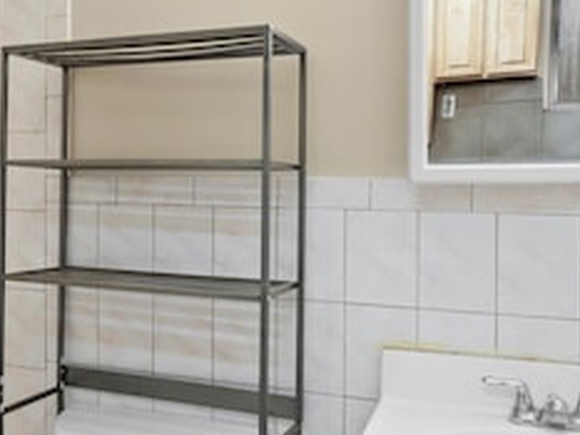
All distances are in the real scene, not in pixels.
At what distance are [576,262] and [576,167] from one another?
18cm

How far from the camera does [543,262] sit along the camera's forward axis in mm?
1533

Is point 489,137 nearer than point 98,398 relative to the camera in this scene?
Yes

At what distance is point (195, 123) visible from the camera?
174cm

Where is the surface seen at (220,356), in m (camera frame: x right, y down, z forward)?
(-0.16, 0.31, 1.73)

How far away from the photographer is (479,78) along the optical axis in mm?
1521

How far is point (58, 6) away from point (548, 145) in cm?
115

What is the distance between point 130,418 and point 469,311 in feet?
2.53

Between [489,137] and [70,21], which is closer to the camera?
[489,137]

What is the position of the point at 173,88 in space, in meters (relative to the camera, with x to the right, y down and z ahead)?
(-0.27, -0.30, 1.75)

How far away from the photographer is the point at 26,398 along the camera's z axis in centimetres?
182

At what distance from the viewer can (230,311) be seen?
1713 millimetres

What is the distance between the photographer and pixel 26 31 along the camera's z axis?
1843 millimetres

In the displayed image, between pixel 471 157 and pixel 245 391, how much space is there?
0.69 meters

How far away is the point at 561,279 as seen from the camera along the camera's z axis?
153 centimetres

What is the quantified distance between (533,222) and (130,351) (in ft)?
3.05

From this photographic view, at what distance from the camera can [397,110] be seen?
161 centimetres

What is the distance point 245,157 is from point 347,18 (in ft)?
1.20

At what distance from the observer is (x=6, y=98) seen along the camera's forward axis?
1.64 metres

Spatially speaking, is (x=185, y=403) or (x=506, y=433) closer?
(x=506, y=433)

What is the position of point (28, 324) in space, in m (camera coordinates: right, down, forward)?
(-0.65, 0.27, 1.86)
